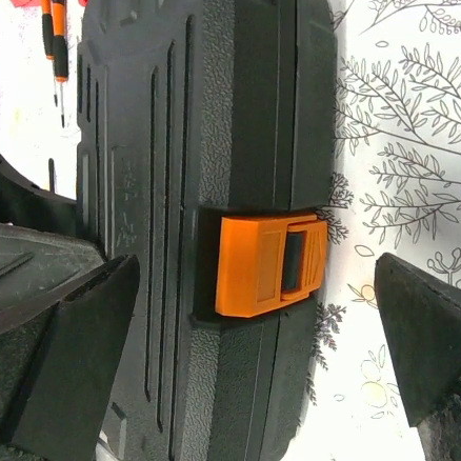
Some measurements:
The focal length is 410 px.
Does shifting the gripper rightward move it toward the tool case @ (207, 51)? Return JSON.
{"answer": false}
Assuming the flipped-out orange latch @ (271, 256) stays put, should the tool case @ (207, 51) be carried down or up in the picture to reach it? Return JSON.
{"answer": "down"}
